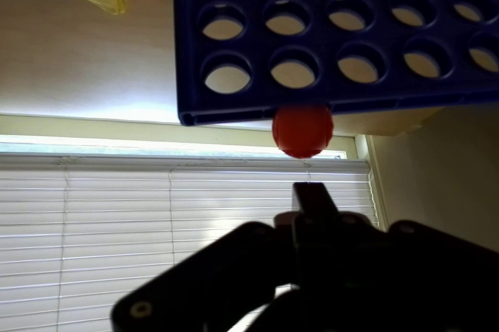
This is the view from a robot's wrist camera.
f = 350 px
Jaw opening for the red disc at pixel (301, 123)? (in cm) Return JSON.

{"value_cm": 2.9}

